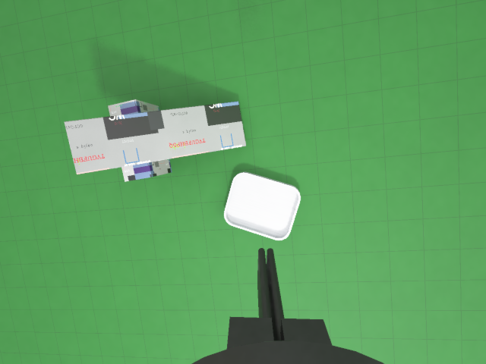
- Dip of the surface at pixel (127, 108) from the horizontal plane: 0 degrees
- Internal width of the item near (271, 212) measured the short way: 0.060 m
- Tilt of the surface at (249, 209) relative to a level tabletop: 0 degrees
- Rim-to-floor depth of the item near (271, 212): 0.008 m
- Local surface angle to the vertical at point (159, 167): 0 degrees
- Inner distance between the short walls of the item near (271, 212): 0.074 m
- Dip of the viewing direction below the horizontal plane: 78 degrees
